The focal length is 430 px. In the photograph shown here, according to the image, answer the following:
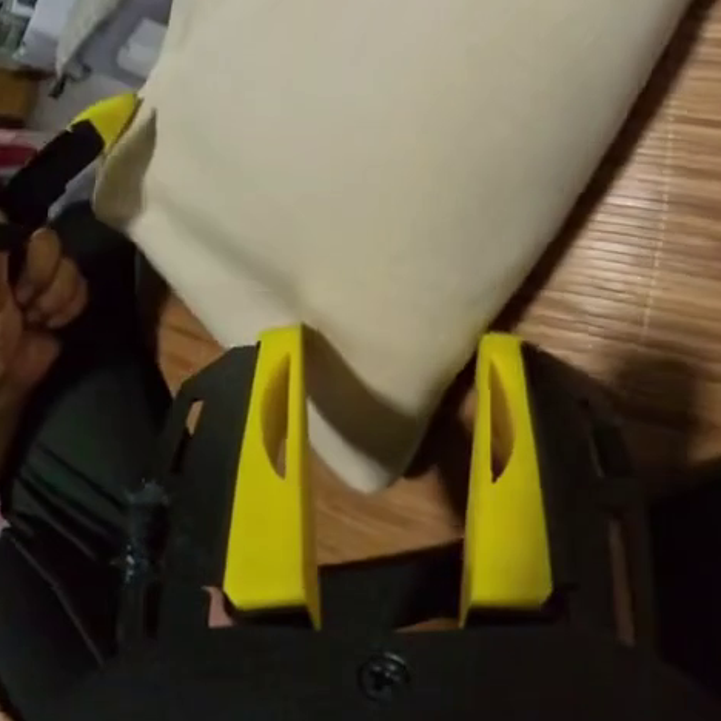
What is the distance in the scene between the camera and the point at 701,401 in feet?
0.426

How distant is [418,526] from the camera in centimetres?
22.0

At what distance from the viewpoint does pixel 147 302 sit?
0.347 metres

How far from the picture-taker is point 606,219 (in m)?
0.143

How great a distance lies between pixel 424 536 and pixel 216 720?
0.192m

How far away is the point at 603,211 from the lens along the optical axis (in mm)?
143

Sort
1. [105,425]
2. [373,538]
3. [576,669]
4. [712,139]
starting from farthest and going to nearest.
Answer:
[105,425] → [373,538] → [712,139] → [576,669]

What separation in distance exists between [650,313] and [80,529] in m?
0.379

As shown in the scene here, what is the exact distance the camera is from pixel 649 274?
13.7 cm

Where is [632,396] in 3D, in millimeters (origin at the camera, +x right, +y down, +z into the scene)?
(106, 15, 146)

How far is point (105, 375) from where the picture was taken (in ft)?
1.063

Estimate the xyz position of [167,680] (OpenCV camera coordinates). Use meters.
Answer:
(-0.027, 0.042, 0.045)

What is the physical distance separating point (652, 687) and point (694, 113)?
0.181 meters

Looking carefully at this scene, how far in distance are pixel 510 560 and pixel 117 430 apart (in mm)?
334

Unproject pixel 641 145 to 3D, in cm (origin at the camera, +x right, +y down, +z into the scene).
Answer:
(10.7, -8.3, 13.0)

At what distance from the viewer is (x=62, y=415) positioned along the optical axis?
12.06 inches

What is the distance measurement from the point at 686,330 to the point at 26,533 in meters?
0.408

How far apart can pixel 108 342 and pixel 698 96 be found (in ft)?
1.371

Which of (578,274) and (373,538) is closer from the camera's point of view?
(578,274)

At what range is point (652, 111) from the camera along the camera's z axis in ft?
0.409

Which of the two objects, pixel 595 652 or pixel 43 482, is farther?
pixel 43 482

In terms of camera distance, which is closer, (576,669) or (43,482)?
(576,669)

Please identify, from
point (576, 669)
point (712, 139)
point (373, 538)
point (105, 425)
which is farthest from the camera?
point (105, 425)
